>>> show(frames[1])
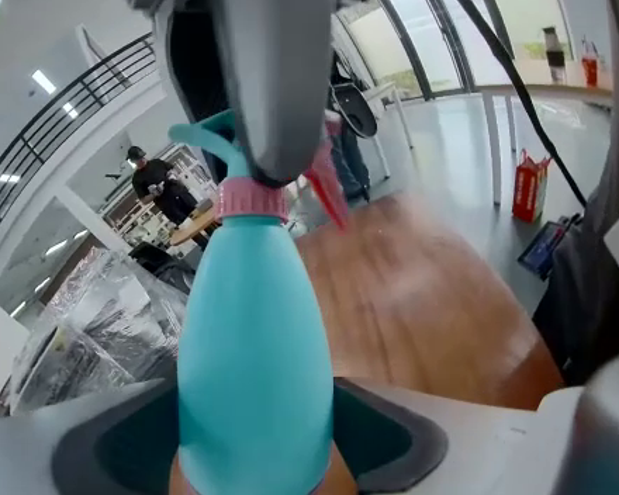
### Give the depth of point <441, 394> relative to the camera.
0.195 m

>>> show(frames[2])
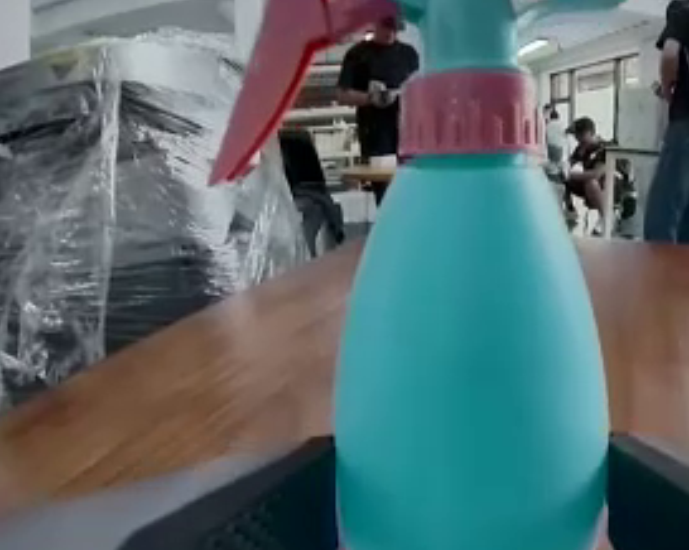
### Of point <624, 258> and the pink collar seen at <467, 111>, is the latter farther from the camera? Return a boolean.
False

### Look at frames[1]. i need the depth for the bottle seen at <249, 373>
0.056 m

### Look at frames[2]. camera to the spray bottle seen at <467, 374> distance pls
0.062 m

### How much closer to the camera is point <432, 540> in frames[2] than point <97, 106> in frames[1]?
1.887 m

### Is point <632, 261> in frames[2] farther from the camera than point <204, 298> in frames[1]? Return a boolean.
True

